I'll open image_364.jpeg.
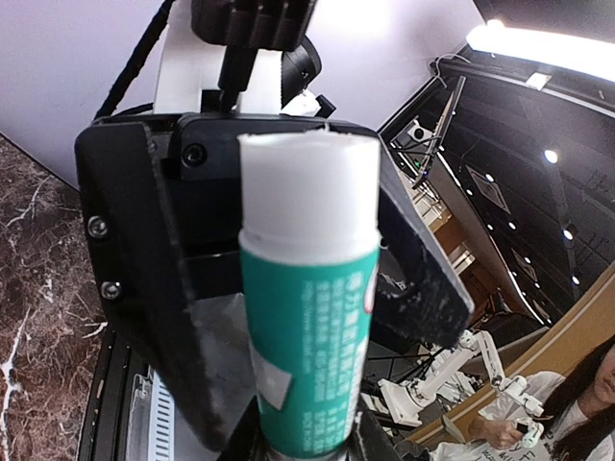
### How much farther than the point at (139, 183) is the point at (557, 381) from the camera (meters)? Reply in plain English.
The extra depth of the point at (557, 381) over the point at (139, 183) is 0.622m.

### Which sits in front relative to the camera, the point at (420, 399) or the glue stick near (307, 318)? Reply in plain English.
Of the point at (420, 399) and the glue stick near (307, 318), the shallower in depth is the glue stick near (307, 318).

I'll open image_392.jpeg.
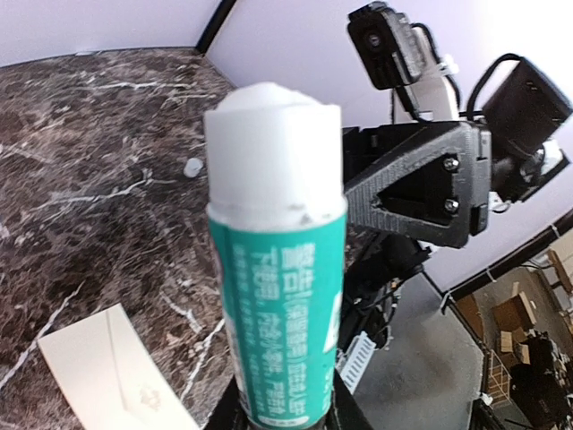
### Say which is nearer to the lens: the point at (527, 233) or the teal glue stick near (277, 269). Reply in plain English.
Of the point at (527, 233) and the teal glue stick near (277, 269), nearest the camera position is the teal glue stick near (277, 269).

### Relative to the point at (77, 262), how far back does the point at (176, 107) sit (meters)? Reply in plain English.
The point at (176, 107) is more remote from the camera than the point at (77, 262) by 0.264m.

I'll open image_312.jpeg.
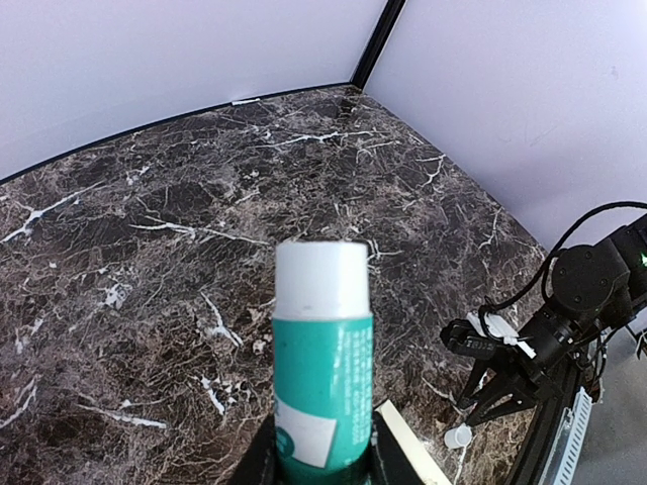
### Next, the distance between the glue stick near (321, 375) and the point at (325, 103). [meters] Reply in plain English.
The glue stick near (321, 375) and the point at (325, 103) sit about 0.708m from each other.

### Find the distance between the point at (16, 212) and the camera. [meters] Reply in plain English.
The estimated depth of the point at (16, 212) from the camera is 0.319m.

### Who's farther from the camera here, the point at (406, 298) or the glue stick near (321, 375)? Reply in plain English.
Between the glue stick near (321, 375) and the point at (406, 298), the one that lies farther from the camera is the point at (406, 298).

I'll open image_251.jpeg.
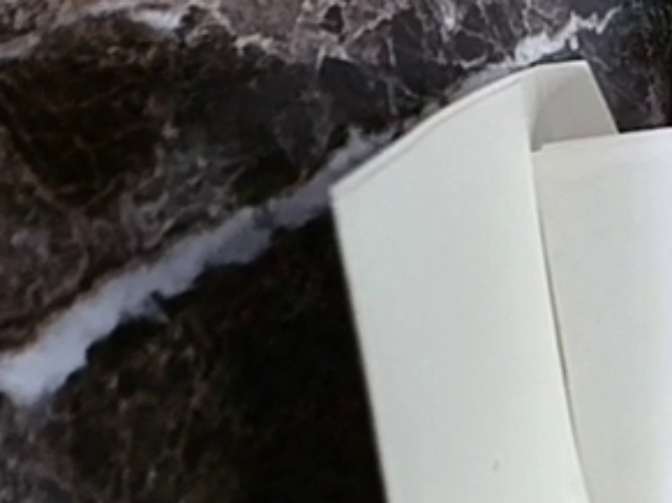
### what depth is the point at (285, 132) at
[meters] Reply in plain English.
The picture puts the point at (285, 132) at a depth of 0.097m.

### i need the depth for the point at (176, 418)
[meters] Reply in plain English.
The estimated depth of the point at (176, 418) from the camera is 0.080m.

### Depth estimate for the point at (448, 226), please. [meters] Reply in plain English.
The distance from the camera to the point at (448, 226) comes out to 0.118m.

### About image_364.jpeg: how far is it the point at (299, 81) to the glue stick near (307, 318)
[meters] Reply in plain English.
The Euclidean distance from the point at (299, 81) to the glue stick near (307, 318) measures 0.174m.

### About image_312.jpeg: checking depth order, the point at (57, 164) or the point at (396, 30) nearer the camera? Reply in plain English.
The point at (57, 164) and the point at (396, 30) differ in depth, and the closer of them is the point at (57, 164).

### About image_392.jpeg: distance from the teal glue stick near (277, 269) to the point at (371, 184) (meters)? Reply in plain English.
The distance of the teal glue stick near (277, 269) from the point at (371, 184) is about 0.094m.

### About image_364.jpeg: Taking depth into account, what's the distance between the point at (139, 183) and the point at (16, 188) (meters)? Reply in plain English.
The straight-line distance between the point at (139, 183) and the point at (16, 188) is 0.602m.

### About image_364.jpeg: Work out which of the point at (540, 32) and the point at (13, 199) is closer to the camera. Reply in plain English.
In the depth comparison of the point at (540, 32) and the point at (13, 199), the closer one is the point at (540, 32).

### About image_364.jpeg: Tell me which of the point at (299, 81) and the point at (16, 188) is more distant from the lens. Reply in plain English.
Of the point at (299, 81) and the point at (16, 188), the one farther from the camera is the point at (16, 188).

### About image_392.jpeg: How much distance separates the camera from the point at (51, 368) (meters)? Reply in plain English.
From where the picture was taken, the point at (51, 368) is about 0.228m away.

